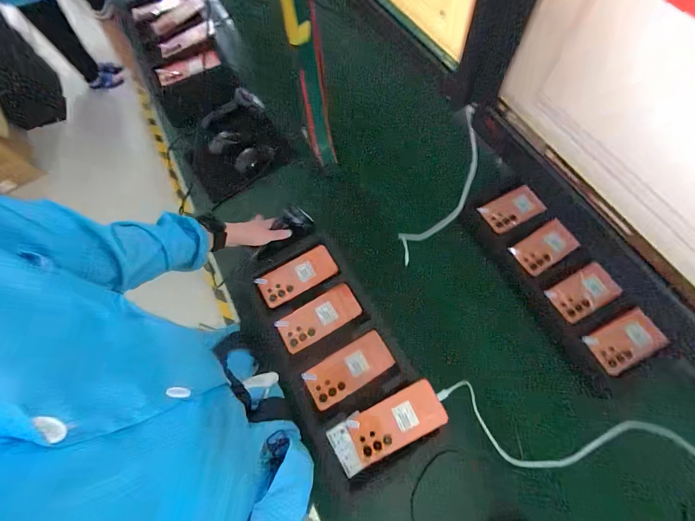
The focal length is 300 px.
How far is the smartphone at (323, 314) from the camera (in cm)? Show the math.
Opposite edges: (281, 340), (355, 296)
Real span across the line of sight ~ 17.7 cm
Span in the image = sqrt((355 - 281)**2 + (340 - 296)**2) = 86 px
Distance = focal length * real span / span in the image = 300 * 17.7 / 86 = 61.7 cm
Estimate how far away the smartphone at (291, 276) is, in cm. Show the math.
Opposite edges: (262, 296), (332, 257)
Real span across the line of sight ~ 17.7 cm
Span in the image = sqrt((332 - 262)**2 + (296 - 257)**2) = 80 px
Distance = focal length * real span / span in the image = 300 * 17.7 / 80 = 66.4 cm
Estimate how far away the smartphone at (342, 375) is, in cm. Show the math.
Opposite edges: (310, 395), (386, 345)
Real span across the line of sight ~ 17.5 cm
Span in the image = sqrt((386 - 310)**2 + (395 - 345)**2) = 91 px
Distance = focal length * real span / span in the image = 300 * 17.5 / 91 = 57.7 cm
